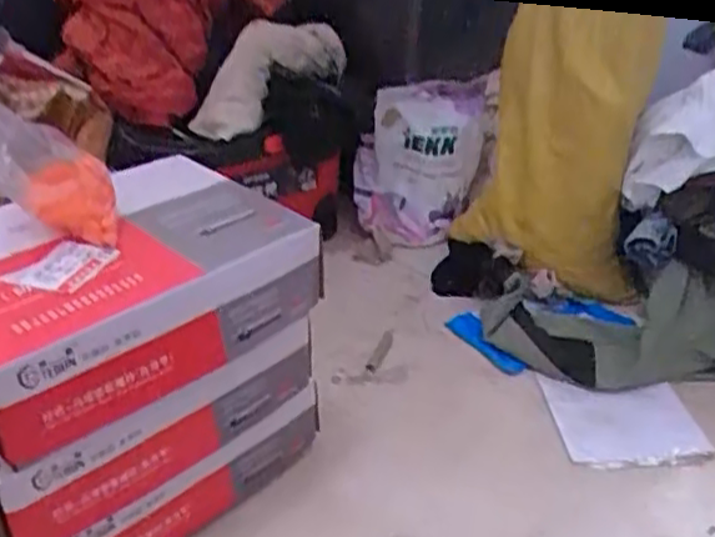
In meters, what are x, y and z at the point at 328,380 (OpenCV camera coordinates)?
(-0.042, 0.163, 1.123)

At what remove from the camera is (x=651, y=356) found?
1163mm

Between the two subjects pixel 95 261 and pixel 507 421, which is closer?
pixel 95 261

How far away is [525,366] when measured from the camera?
3.787ft

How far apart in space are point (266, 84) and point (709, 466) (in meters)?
0.80

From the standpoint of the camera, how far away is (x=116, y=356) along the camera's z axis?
0.70 meters

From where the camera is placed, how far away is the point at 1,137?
0.69 m

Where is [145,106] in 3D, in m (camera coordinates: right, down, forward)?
(-0.287, -0.219, 1.052)

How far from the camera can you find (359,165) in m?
1.16

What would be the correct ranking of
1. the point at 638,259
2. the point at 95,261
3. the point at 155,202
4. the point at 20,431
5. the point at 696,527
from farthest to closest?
the point at 638,259 > the point at 696,527 > the point at 155,202 > the point at 95,261 > the point at 20,431

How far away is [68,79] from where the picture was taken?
1.00 m

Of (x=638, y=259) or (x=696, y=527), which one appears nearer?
(x=696, y=527)

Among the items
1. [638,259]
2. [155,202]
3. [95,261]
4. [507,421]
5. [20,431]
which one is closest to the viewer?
[20,431]

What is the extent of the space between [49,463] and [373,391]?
510 mm

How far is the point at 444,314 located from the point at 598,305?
239 mm

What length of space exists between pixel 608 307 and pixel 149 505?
72.9 cm

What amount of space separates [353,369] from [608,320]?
0.39 metres

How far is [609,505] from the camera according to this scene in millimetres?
985

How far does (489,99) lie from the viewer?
0.94 m

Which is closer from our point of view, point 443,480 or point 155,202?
point 155,202

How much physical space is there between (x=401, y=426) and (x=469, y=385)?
116 mm

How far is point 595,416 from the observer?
108.3 centimetres

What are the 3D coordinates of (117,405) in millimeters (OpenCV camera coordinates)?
(-224, 128, 728)
